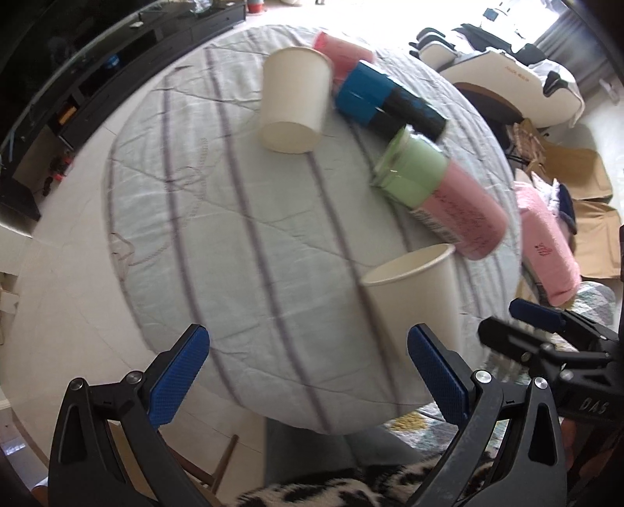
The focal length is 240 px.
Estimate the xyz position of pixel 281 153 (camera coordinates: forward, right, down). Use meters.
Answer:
(0.203, -0.023, -0.093)

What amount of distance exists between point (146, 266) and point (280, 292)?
115 mm

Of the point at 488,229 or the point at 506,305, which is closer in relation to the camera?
the point at 488,229

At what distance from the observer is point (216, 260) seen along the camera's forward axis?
177mm

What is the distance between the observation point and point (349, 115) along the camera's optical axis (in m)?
0.23

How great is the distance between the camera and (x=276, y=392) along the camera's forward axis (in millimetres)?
166

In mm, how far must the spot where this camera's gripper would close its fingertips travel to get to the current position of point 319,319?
53

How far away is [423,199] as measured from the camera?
172 millimetres

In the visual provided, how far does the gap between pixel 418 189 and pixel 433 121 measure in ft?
0.27

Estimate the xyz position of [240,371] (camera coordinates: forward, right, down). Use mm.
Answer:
(165, -51, 88)

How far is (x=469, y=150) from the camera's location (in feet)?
0.84

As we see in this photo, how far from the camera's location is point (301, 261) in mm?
188

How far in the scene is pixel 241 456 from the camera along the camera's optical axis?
72.4 cm

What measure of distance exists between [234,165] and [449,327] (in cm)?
21.4

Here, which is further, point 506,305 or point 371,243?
point 506,305

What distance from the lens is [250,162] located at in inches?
7.75

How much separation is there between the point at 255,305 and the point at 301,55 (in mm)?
215

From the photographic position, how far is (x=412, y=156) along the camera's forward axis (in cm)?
15.9

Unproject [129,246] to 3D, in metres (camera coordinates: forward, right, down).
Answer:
(0.165, -0.152, -0.009)

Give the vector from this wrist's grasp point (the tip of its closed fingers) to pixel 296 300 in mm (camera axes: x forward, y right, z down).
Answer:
(51, -7, -1)

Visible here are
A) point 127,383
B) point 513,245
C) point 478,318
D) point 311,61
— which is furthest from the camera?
point 513,245

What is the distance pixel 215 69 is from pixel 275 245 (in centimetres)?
23.8

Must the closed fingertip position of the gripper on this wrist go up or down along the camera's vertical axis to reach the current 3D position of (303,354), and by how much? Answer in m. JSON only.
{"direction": "down", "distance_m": 0.040}

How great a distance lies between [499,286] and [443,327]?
6.49 inches

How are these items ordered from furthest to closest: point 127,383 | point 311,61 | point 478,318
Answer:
point 478,318 > point 311,61 > point 127,383

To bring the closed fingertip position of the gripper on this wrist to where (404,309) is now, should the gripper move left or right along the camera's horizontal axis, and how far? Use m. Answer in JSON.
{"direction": "right", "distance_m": 0.063}

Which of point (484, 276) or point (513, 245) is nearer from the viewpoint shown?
point (484, 276)
